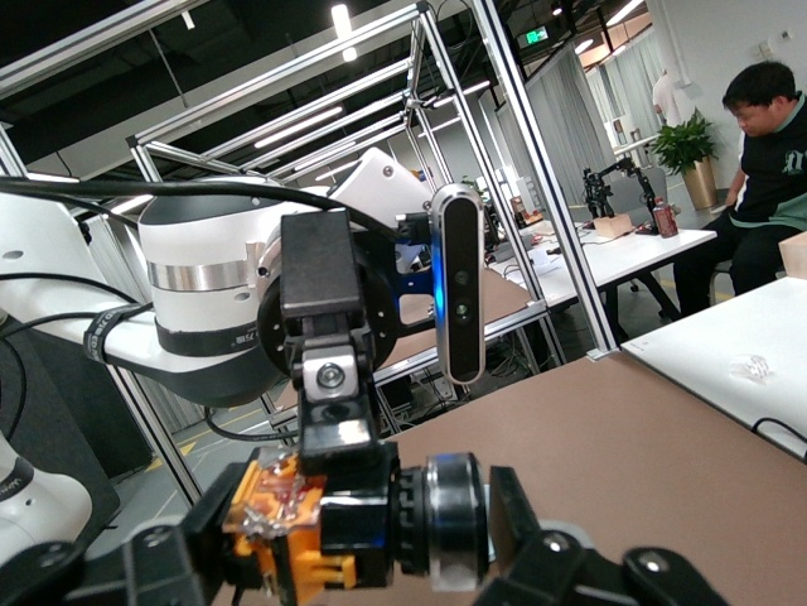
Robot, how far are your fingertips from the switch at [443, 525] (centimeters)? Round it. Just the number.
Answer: 5
